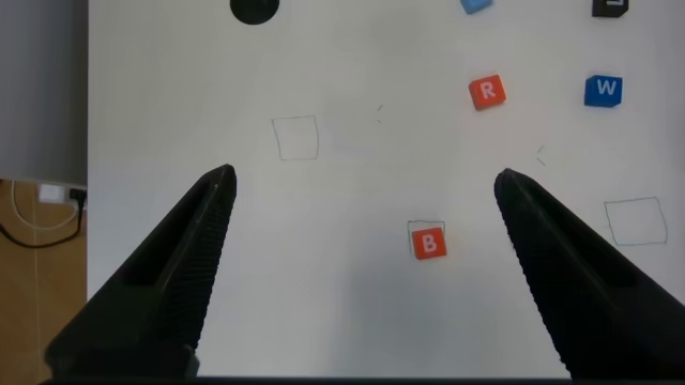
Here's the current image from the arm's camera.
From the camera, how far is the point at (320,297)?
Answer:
0.371 m
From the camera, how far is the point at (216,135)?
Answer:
0.389 m
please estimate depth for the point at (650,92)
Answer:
0.381 m
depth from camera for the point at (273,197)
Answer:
0.382 m
